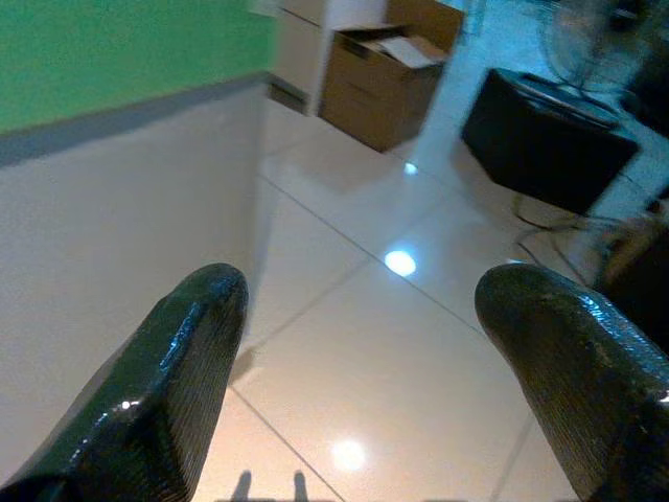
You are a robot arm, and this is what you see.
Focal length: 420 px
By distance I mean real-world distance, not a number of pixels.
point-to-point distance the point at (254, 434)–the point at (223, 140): 58 cm
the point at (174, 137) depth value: 40 cm
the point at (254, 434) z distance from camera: 79 cm
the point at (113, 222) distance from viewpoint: 40 cm
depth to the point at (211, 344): 8 cm
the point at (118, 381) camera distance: 6 cm
